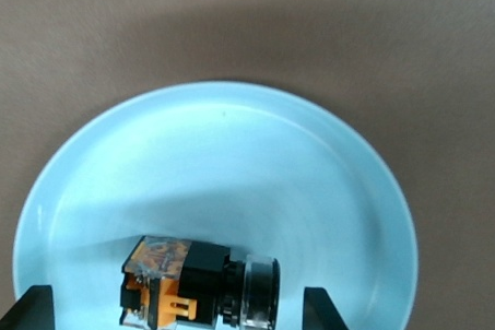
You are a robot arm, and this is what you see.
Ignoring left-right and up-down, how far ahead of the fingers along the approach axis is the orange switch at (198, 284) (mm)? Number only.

11

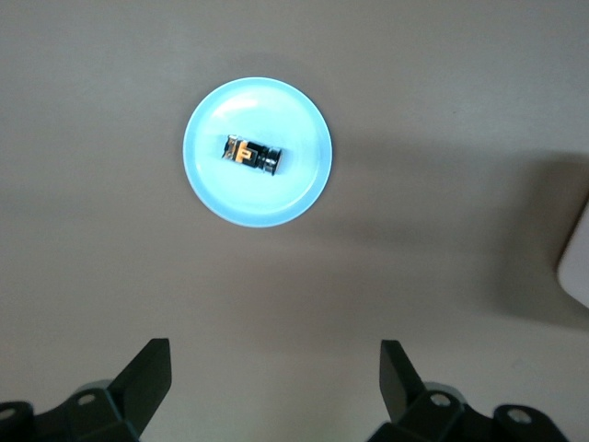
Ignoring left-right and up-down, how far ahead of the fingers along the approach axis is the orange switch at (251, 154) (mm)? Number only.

272

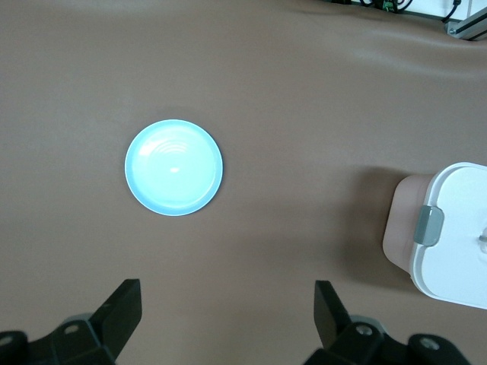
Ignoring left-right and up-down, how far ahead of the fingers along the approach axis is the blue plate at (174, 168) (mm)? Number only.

419

